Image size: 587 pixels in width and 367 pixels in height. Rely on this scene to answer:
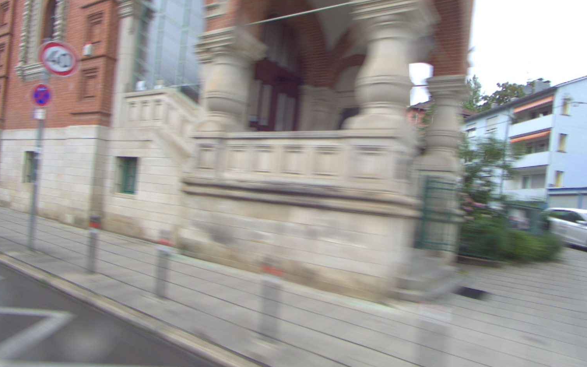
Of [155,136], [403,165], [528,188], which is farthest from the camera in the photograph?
[528,188]

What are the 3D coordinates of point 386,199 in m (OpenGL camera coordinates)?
(1.35, -0.23, -5.51)

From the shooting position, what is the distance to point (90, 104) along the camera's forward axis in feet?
35.4

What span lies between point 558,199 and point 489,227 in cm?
2191

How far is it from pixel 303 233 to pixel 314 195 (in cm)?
65

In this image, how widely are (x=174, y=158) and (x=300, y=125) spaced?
11.9ft

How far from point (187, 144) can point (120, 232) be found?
9.91ft

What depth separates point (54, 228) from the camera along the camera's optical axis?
1028 centimetres

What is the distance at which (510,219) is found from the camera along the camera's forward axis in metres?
9.81

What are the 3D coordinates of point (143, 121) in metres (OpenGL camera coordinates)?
(-3.80, 1.50, -10.09)

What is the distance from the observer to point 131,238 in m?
9.68

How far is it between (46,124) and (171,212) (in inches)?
251

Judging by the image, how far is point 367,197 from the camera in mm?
5661

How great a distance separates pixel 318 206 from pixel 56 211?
9.09 m

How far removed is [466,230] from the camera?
1078 centimetres

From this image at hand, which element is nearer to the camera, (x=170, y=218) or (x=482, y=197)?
(x=170, y=218)

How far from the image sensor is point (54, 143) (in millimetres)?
11954

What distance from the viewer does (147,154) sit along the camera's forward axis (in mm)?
9586

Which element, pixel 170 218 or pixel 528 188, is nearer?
pixel 170 218

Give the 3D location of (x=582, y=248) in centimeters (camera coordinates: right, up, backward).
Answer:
(1112, -241, -1405)

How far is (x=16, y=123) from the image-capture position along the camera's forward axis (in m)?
13.7

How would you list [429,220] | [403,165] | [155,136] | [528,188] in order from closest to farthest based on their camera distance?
[403,165]
[429,220]
[155,136]
[528,188]

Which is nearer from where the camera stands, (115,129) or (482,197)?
(115,129)
